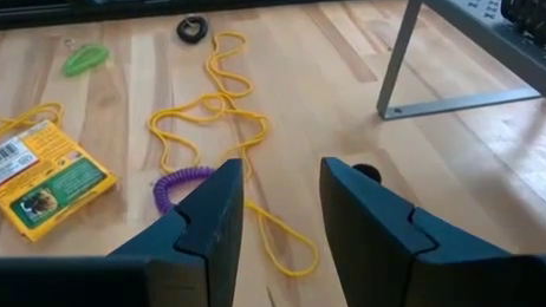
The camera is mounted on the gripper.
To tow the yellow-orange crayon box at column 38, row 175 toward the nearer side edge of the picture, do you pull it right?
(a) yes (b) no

b

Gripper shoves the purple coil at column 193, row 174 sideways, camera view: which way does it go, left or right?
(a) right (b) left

b

